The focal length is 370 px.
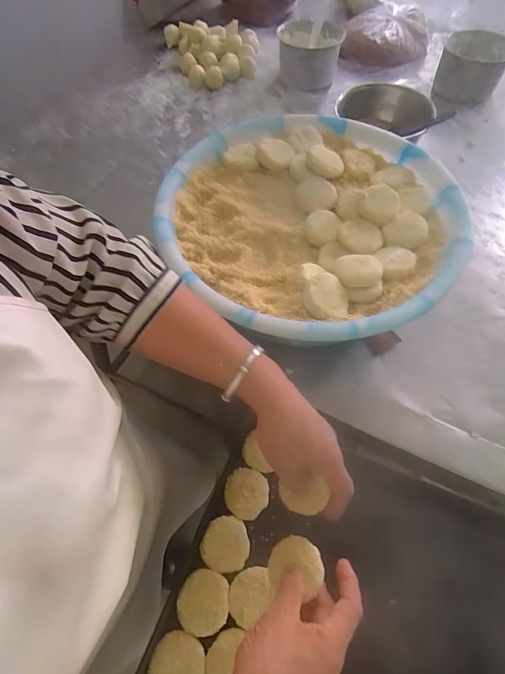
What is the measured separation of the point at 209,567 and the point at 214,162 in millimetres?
555

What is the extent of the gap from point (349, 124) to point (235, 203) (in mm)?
242

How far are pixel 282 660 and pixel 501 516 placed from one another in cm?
32.7

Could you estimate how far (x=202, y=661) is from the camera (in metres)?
0.388

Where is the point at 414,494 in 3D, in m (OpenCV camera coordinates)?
(0.208, 0.202, 0.480)

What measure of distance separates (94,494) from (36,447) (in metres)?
0.059

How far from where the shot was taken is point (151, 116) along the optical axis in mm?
830

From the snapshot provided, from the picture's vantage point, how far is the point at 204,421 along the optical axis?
44.89 inches

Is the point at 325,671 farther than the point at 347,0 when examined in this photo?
No

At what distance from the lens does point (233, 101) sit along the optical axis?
2.769ft

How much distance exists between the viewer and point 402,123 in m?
0.734

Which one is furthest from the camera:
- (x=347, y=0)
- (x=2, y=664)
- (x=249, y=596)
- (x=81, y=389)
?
(x=347, y=0)

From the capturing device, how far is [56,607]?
8.57 inches

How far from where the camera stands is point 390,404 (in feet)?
1.651

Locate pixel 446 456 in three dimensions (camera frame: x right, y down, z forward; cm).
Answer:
(24.1, 14.9, 46.4)

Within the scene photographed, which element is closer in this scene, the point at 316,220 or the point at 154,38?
the point at 316,220

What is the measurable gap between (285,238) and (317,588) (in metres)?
0.409

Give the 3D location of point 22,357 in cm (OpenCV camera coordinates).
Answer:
(-14.3, 1.3, 23.1)

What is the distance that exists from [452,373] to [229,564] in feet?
1.249

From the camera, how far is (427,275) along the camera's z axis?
460 mm

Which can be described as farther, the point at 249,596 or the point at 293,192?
the point at 293,192

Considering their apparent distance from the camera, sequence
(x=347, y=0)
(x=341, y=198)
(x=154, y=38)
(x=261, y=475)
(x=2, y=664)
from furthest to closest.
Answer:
1. (x=154, y=38)
2. (x=347, y=0)
3. (x=341, y=198)
4. (x=261, y=475)
5. (x=2, y=664)

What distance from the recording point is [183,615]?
15.98 inches
